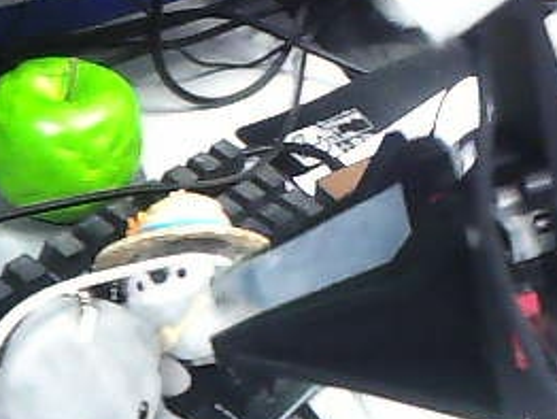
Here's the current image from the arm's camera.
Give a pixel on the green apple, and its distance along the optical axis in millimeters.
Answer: (62, 132), 459 mm
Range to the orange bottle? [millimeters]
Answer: Not in frame.
